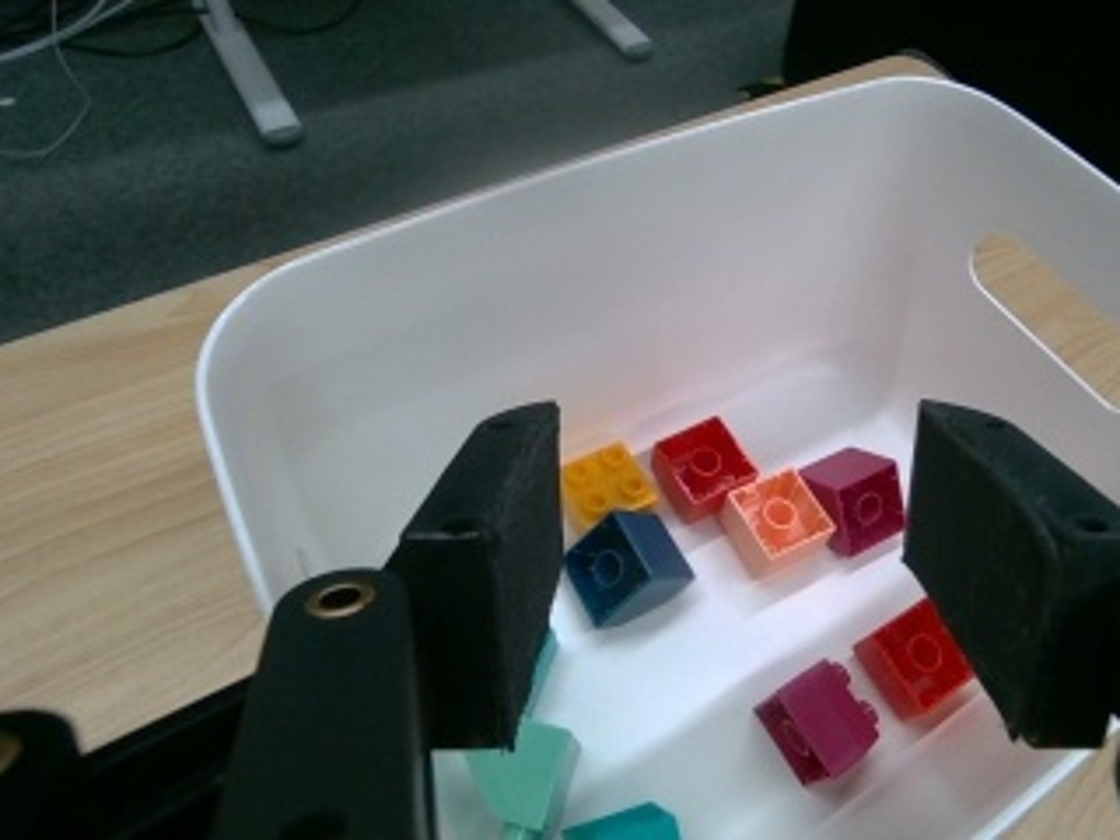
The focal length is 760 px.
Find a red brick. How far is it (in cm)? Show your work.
Pixel: (701, 467)
Opposite edges: (666, 492), (736, 446)
Size in pixels = √((736 − 666)² + (492 − 446)²) = 84 px
True size ≈ 3.6 cm
Depth = focal length × true size / size in pixels = 760 × 3.6 / 84 = 32.6 cm
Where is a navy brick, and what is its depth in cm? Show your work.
Pixel: (624, 568)
Opposite edges: (578, 589), (670, 540)
Size in pixels = √((670 − 578)² + (589 − 540)²) = 104 px
True size ≈ 3.9 cm
Depth = focal length × true size / size in pixels = 760 × 3.9 / 104 = 28.5 cm
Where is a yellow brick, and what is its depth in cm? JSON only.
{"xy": [607, 481], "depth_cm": 29.8}
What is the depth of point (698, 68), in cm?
163.9
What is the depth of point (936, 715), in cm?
26.9
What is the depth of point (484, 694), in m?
0.07
